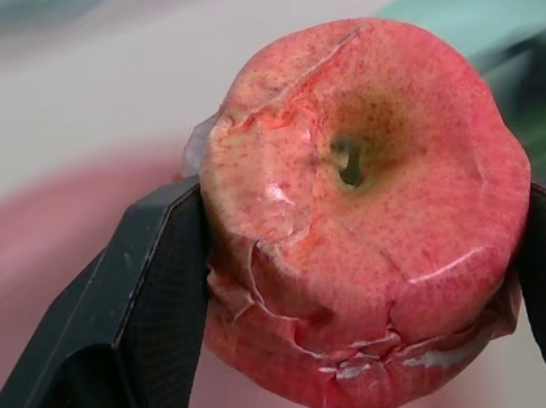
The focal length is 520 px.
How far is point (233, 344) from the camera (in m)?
0.086
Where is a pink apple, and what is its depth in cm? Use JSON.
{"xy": [365, 171], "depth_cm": 9.7}
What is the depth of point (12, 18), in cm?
32.1
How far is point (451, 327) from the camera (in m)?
0.079
